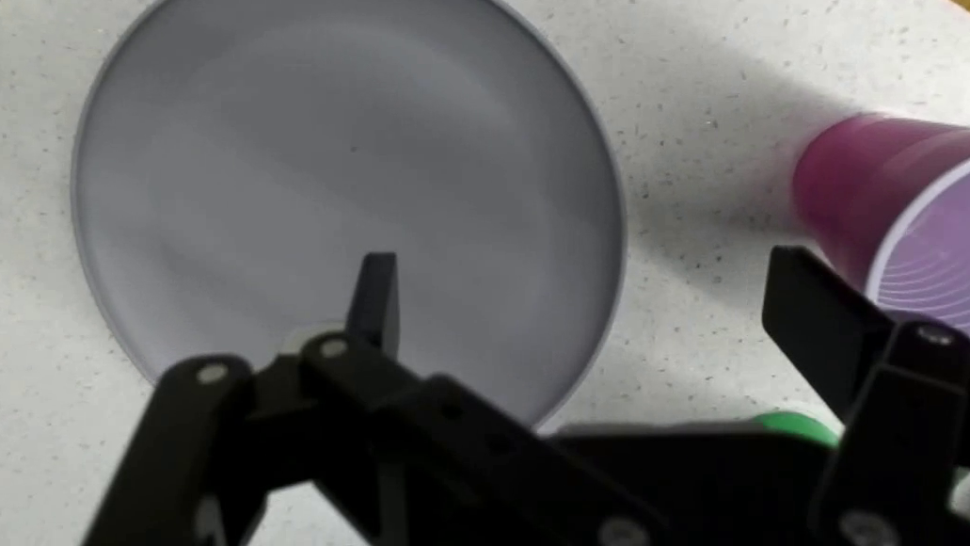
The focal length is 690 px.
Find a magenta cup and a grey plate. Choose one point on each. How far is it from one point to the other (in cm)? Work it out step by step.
Magenta cup: at (921, 194), depth ≈ 18.2 cm
Grey plate: at (336, 114), depth ≈ 31.6 cm
Offset across the image ≈ 18.2 cm
Depth offset = 31.6 - 18.2 = 13.4 cm
Straight-line distance = √(offset across the image² + depth offset²) = √(18.2² + 13.4²) = 22.6 cm
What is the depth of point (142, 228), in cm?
34.6
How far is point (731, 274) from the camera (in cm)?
31.6
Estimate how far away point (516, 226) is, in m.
0.32
